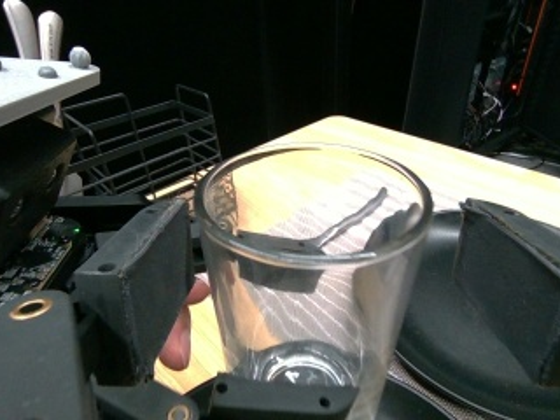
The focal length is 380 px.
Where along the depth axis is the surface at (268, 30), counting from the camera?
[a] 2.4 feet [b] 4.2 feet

[b] 4.2 feet

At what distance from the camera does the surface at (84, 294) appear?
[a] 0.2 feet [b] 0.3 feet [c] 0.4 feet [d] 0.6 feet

[b] 0.3 feet

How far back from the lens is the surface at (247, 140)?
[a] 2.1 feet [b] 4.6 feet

[b] 4.6 feet

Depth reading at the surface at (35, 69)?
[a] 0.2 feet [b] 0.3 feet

[b] 0.3 feet

